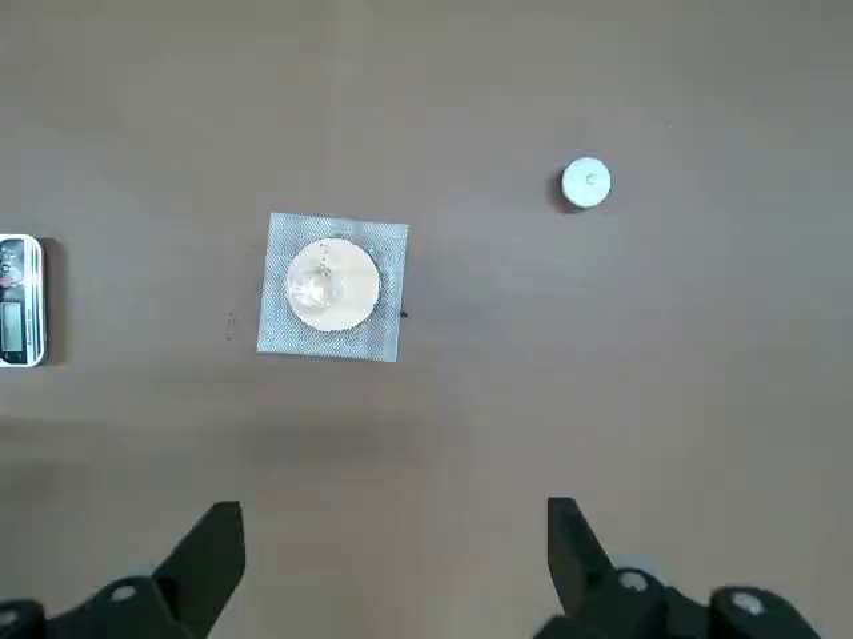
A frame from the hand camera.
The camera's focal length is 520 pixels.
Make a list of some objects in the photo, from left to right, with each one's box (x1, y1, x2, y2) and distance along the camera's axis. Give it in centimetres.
silver digital scale: [0, 234, 47, 367]; 57.4 cm
gray square mesh: [257, 213, 409, 362]; 46.7 cm
white round disc: [285, 238, 380, 331]; 45.5 cm
clear glass bulb: [287, 265, 337, 310]; 45.1 cm
white round disc: [562, 157, 612, 209]; 55.8 cm

